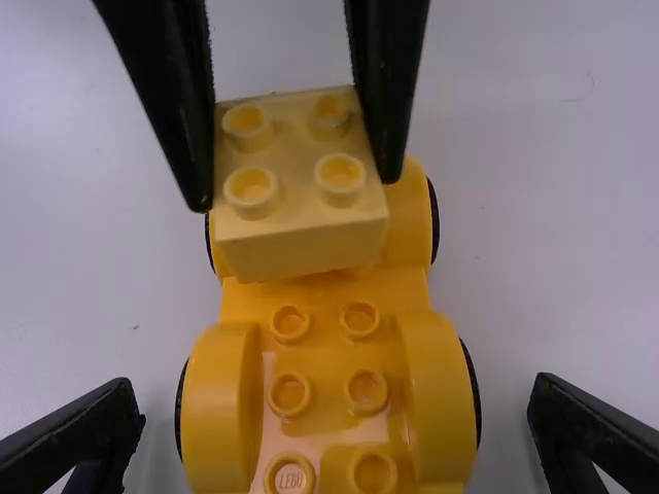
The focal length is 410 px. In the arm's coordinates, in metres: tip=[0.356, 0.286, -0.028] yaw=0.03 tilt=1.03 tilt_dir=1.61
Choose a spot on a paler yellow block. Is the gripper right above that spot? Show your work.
Paler yellow block: at (301, 208)
Where the gripper would land: (333, 399)
Offset right in the image ≈ -0.004 m
Offset up in the image ≈ 0.024 m
Image right, in the arm's axes = (cos(yaw), sin(yaw)) = (cos(0.03), sin(0.03)) = (1.000, 0.030)
Image up, in the arm's axes = (-sin(yaw), cos(yaw)) = (-0.030, 1.000)
Move = offset right * image right + offset up * image up = -0.004 * (1.000, 0.030) + 0.024 * (-0.030, 1.000) = (-0.005, 0.024) m
Target = tip + move = (0.356, 0.286) + (-0.005, 0.024) = (0.351, 0.310) m
Distance to move = sqrt((-0.005)^2 + 0.024^2) = 0.025 m
Lined up (within 0.02 m)? 0.025 >= 0.02, so no
